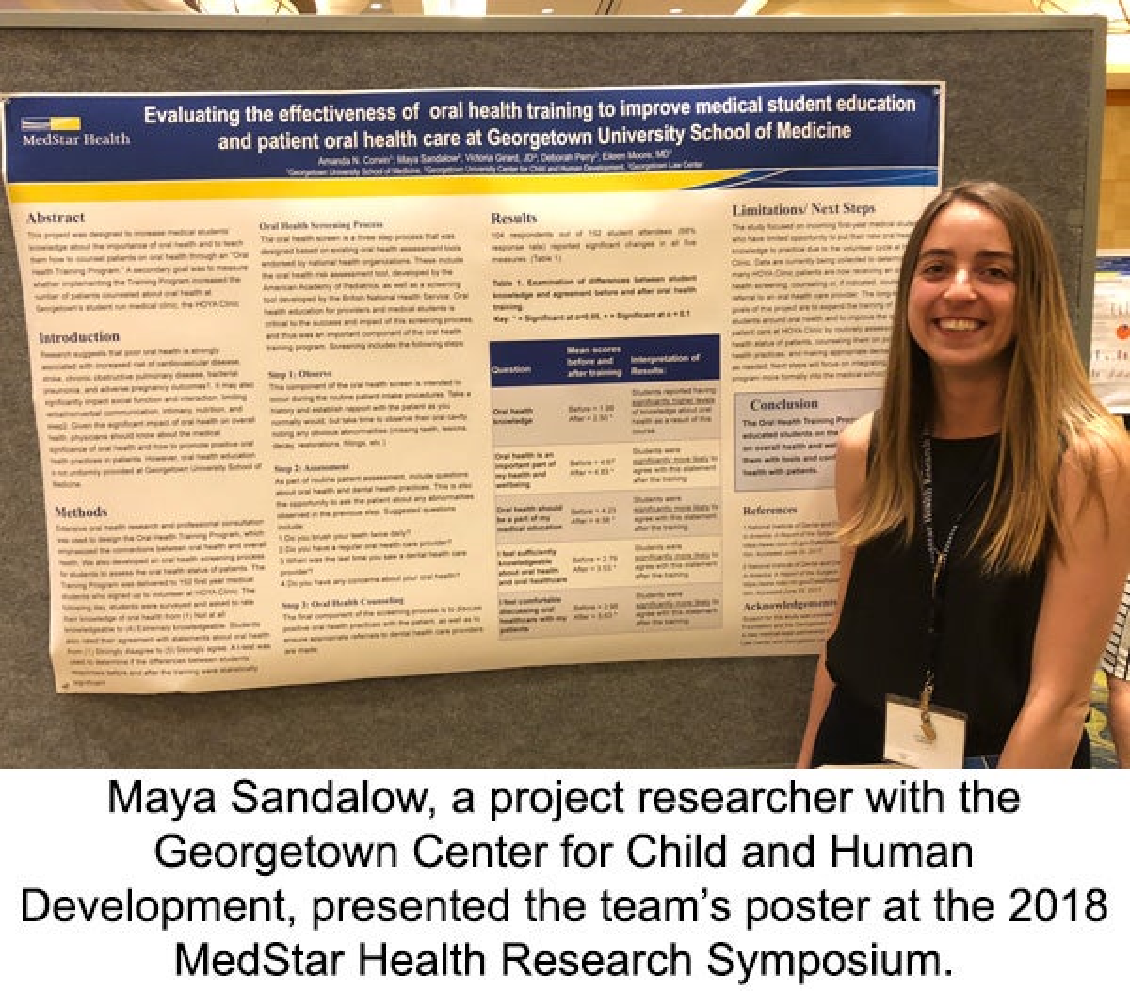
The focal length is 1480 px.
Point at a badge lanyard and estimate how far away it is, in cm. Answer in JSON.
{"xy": [938, 569], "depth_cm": 178.0}
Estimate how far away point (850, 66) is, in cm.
192.6
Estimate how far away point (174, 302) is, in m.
1.894
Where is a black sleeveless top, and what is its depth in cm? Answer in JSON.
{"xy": [967, 618], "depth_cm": 176.2}
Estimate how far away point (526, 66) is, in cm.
189.8
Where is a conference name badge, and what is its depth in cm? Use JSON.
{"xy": [923, 735], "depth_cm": 179.0}
